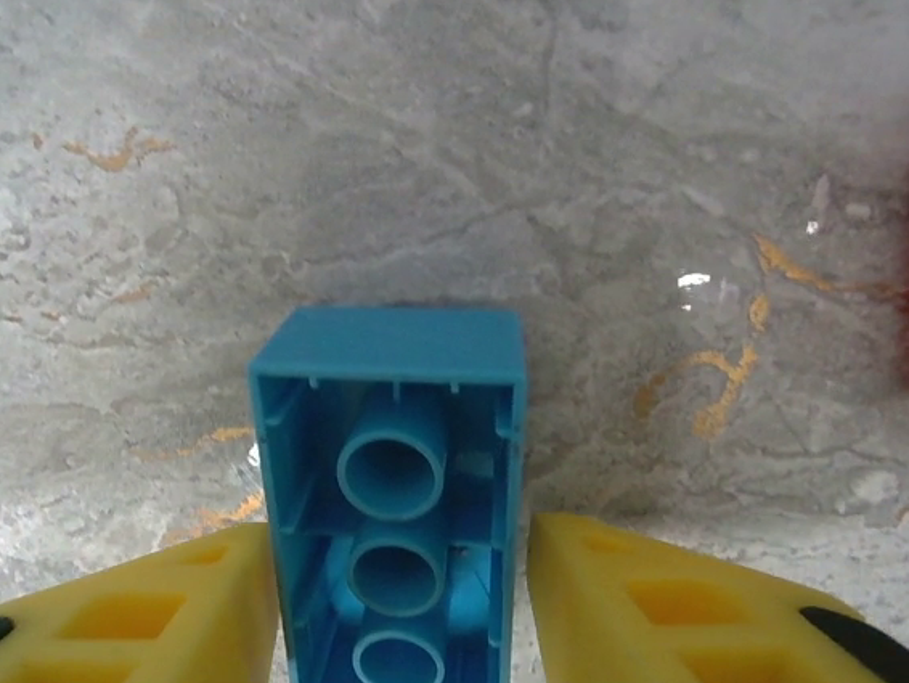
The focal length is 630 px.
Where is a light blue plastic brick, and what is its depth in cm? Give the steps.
Pixel: (389, 408)
Endpoints: (267, 500), (517, 500)
Size in the image = 517 - 267 = 250 px
True size ~ 3.1 cm
Depth = focal length * true size / size in the image = 630 * 3.1 / 250 = 7.8 cm
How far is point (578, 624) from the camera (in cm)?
6.9
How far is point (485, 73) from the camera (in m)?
0.08
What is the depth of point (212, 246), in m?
0.09
